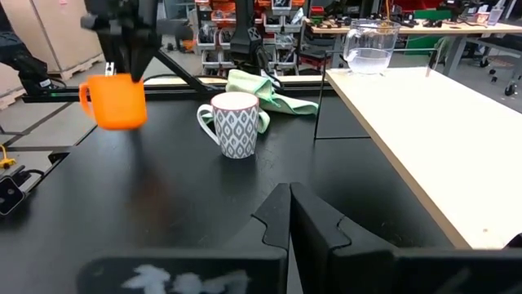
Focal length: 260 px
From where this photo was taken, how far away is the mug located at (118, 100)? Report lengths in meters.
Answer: Around 0.434 m.
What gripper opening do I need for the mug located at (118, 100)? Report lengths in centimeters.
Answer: roughly 10.8 cm
